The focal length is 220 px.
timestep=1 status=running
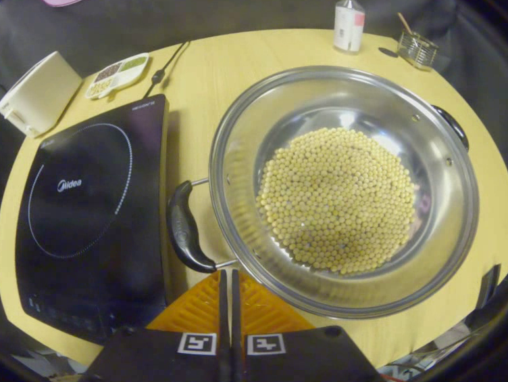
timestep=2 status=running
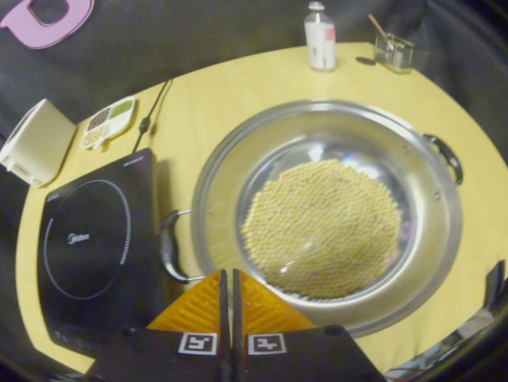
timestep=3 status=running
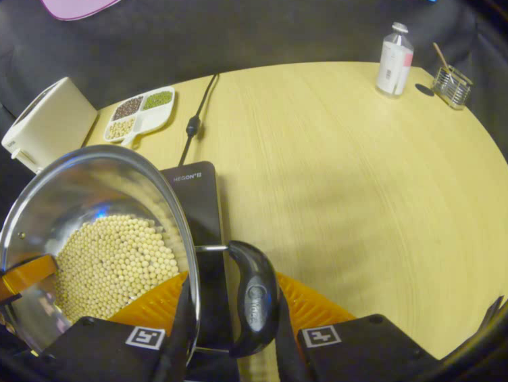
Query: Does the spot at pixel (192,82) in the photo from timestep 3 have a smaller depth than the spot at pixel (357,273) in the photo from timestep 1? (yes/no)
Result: no
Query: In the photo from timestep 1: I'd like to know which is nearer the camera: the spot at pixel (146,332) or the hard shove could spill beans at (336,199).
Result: the spot at pixel (146,332)
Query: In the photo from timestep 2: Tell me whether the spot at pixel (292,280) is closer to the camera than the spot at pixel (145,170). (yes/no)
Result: yes
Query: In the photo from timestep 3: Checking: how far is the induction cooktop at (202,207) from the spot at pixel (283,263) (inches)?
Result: 4.4 inches
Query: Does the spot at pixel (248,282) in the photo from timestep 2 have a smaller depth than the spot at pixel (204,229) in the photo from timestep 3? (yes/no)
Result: yes
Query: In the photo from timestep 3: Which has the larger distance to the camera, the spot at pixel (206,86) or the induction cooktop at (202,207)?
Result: the spot at pixel (206,86)
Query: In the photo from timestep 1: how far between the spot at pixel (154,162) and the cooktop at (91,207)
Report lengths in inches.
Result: 3.6 inches
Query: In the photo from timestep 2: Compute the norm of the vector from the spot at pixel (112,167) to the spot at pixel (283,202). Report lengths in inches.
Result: 9.9 inches
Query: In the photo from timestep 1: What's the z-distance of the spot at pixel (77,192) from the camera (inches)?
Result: 7.5 inches
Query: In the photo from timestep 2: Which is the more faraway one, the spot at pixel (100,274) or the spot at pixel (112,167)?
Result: the spot at pixel (112,167)
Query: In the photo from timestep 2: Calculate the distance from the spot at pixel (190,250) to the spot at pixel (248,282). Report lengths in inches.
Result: 6.0 inches
